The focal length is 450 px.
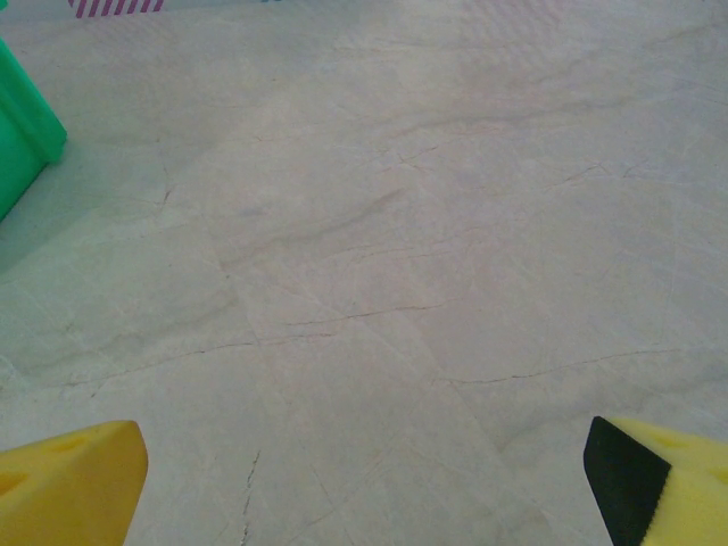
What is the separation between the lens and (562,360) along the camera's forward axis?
16.5 centimetres

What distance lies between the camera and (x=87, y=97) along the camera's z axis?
0.31 meters

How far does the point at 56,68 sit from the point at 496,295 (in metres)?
0.37

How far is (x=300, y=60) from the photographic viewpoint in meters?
0.31

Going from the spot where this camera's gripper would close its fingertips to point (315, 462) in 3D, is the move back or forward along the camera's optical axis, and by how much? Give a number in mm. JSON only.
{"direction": "forward", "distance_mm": 57}

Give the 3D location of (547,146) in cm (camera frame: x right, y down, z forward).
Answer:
(10.1, -6.9, 23.8)

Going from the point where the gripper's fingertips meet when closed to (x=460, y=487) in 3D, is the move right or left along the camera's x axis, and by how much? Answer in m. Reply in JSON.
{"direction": "right", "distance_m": 0.031}

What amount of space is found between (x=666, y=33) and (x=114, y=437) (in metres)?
0.38

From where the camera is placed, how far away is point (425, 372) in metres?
0.17

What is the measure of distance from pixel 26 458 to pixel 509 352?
14.7 cm

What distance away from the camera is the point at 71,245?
0.22 metres

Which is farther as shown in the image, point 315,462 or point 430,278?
point 430,278

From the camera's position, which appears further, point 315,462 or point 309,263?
point 309,263

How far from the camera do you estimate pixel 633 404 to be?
15.3 cm

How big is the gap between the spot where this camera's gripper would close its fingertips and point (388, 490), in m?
0.06

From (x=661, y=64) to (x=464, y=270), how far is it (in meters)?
0.21

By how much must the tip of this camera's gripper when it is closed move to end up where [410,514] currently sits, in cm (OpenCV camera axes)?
(1.5, 4.0, 4.6)

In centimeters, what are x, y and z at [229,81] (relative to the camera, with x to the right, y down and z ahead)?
(-8.9, -13.3, 30.6)

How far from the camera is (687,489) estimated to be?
0.07m

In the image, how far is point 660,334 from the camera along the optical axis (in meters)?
0.17

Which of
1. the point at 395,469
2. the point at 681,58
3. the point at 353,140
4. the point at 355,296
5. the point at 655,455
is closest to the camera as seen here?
the point at 655,455

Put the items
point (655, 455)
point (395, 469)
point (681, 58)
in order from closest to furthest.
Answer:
point (655, 455)
point (395, 469)
point (681, 58)

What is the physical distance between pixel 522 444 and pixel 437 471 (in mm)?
30

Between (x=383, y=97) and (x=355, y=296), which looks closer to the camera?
(x=355, y=296)

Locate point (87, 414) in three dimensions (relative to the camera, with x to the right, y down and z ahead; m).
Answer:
(-0.102, 0.053, 0.167)

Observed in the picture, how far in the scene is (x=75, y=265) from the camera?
8.41 inches

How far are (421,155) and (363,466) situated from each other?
0.16 metres
